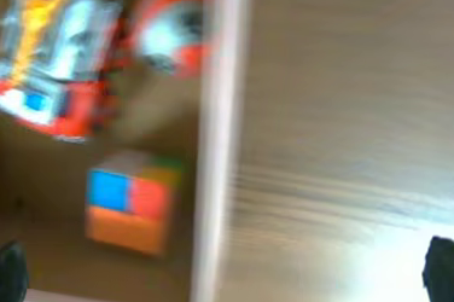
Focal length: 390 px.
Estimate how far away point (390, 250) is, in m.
0.28
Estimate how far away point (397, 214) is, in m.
0.28
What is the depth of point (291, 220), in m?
0.29
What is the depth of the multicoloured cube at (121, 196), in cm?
24.2
